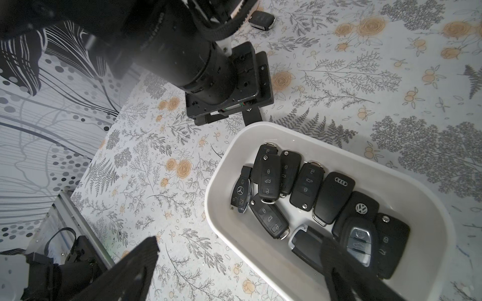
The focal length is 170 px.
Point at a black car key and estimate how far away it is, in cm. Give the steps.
Pixel: (394, 230)
Edges: (377, 270), (395, 218)
Size in pixels = sqrt((395 - 377)^2 + (270 - 218)^2) = 55 px
Actual size: about 5.9 cm
Depth = focal length * actual size / size in pixels = 170 * 5.9 / 55 = 18.2 cm
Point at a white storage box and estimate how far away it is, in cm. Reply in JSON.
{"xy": [407, 201], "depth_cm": 18.8}
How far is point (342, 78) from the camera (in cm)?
29.1
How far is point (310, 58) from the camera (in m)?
0.327
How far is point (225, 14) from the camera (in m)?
0.126
